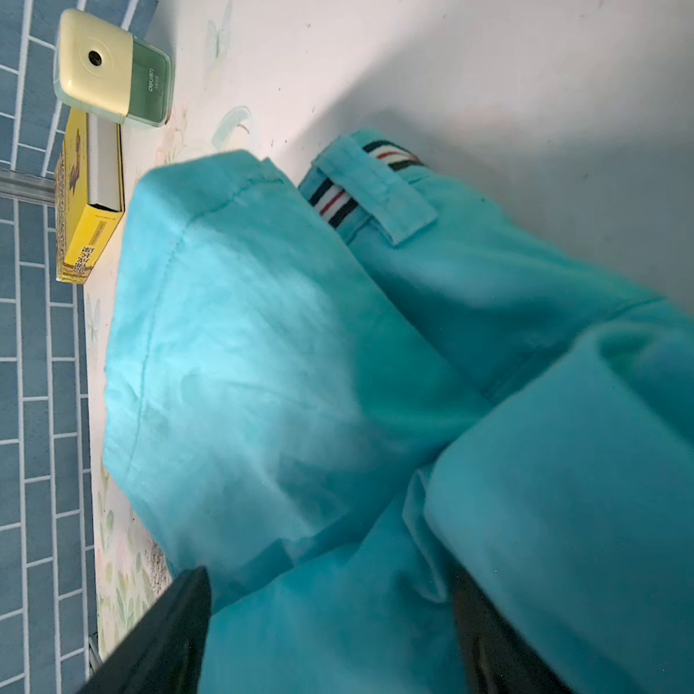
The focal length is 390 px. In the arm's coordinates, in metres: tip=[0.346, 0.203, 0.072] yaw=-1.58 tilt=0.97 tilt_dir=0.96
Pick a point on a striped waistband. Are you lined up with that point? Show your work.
Striped waistband: at (337, 205)
Where the gripper would land if lowered vertically: (458, 517)
Error right in the picture ≈ -0.015 m
Error up in the picture ≈ 0.095 m
Picture right, in the arm's axes = (cos(yaw), sin(yaw)) = (cos(-1.58), sin(-1.58)) = (-0.009, -1.000)
Picture up, in the arm's axes = (-sin(yaw), cos(yaw)) = (1.000, -0.009)
Move = error right × picture right + error up × picture up = -0.015 × (-0.009, -1.000) + 0.095 × (1.000, -0.009) = (0.095, 0.014) m
New position = tip + move = (0.346, 0.203) + (0.095, 0.014) = (0.441, 0.217) m
Distance to move = √(0.095² + 0.014²) = 0.096 m
Lined up (within 0.02 m)? 0.096 ≥ 0.02, so no
